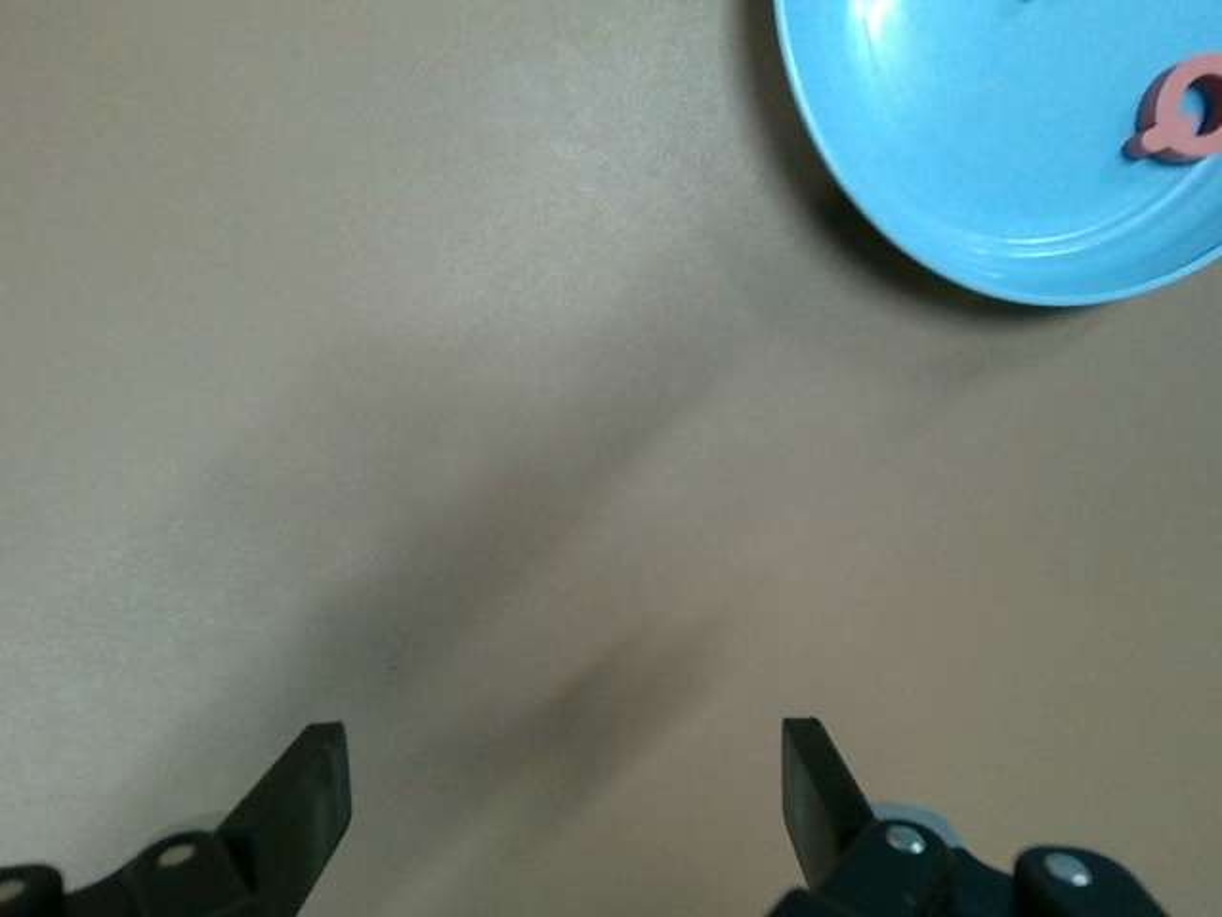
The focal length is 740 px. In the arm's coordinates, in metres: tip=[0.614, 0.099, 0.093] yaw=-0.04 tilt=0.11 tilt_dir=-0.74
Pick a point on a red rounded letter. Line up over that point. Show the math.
Red rounded letter: at (1177, 111)
Going straight down, the gripper lands at: (558, 581)
Error right in the image ≈ 0.204 m
Error up in the image ≈ 0.155 m
Image right, in the arm's axes = (cos(yaw), sin(yaw)) = (cos(-0.04), sin(-0.04)) = (0.999, -0.040)
Image up, in the arm's axes = (-sin(yaw), cos(yaw)) = (0.040, 0.999)
Move = error right × image right + error up × image up = 0.204 × (0.999, -0.040) + 0.155 × (0.040, 0.999) = (0.210, 0.147) m
New position = tip + move = (0.614, 0.099) + (0.210, 0.147) = (0.824, 0.246) m
Length of the move = √(0.210² + 0.147²) = 0.256 m
Lined up to begin with (within 0.02 m)? 0.256 ≥ 0.02, so no
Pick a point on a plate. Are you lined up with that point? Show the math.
Plate: at (953, 153)
Going straight down, the gripper lands at: (558, 581)
Error right in the image ≈ 0.131 m
Error up in the image ≈ 0.142 m
Image right, in the arm's axes = (cos(yaw), sin(yaw)) = (cos(-0.04), sin(-0.04)) = (0.999, -0.040)
Image up, in the arm's axes = (-sin(yaw), cos(yaw)) = (0.040, 0.999)
Move = error right × image right + error up × image up = 0.131 × (0.999, -0.040) + 0.142 × (0.040, 0.999) = (0.137, 0.137) m
New position = tip + move = (0.614, 0.099) + (0.137, 0.137) = (0.751, 0.236) m
Length of the move = √(0.137² + 0.137²) = 0.194 m
Lined up (within 0.02 m)? 0.194 ≥ 0.02, so no
